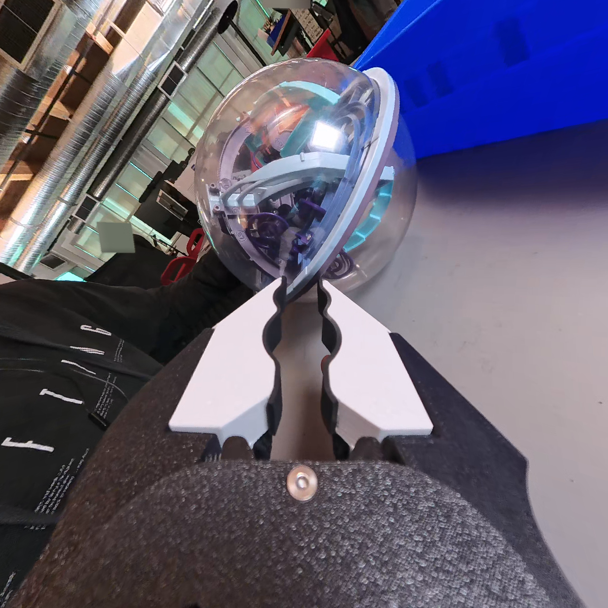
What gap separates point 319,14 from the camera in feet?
10.155

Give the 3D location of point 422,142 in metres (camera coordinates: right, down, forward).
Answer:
(0.113, -0.154, 0.243)

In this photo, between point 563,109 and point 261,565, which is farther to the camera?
point 563,109

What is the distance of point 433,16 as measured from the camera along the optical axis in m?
0.148

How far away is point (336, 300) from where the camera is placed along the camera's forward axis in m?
0.112

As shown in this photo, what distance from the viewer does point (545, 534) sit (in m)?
0.082

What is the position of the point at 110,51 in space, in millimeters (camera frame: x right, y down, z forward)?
(-3138, -4094, 4140)

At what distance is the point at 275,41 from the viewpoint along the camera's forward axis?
3.039 metres

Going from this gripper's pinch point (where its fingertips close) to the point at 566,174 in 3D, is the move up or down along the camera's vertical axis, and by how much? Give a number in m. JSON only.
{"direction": "up", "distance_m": 0.058}

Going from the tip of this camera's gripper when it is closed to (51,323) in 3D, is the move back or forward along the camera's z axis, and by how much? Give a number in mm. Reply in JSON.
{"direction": "forward", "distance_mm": 172}

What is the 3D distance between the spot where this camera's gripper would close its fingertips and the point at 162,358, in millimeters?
438

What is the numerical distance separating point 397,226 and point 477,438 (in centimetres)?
12.4

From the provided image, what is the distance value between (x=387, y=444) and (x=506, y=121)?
9.13 inches

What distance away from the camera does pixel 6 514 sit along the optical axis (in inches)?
7.12

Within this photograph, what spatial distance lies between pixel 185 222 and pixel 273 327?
3367 millimetres

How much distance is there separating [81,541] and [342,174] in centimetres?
14.6

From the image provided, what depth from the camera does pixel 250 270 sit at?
15.5cm

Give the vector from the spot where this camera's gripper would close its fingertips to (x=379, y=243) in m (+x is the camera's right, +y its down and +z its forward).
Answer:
(0.045, -0.022, 0.000)

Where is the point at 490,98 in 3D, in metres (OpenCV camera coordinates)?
(0.125, -0.137, 0.170)

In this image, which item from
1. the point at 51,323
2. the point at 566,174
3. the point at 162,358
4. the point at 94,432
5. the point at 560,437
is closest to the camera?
the point at 560,437

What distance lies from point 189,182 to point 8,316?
100.6cm

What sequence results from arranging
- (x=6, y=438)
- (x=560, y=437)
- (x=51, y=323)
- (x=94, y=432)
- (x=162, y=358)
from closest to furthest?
(x=560, y=437) < (x=6, y=438) < (x=94, y=432) < (x=51, y=323) < (x=162, y=358)

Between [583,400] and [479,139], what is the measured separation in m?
0.203

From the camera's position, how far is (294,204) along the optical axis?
135 millimetres

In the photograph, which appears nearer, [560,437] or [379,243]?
[560,437]

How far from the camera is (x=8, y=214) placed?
453.3 centimetres

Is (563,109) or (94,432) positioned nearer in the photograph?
(563,109)
